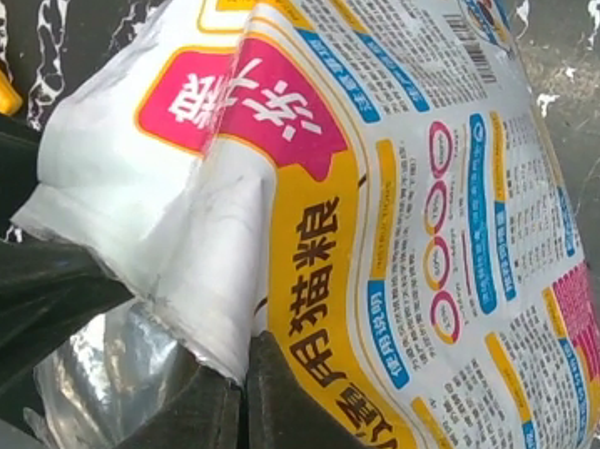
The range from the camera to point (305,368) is 156 millimeters.
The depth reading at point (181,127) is 187 millimeters.
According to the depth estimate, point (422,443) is 179 millimeters from the camera.
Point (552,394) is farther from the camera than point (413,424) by 53 millimeters.
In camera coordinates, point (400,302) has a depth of 188 millimeters.
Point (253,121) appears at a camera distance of 161 millimeters.
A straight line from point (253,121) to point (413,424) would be 92 millimeters long.
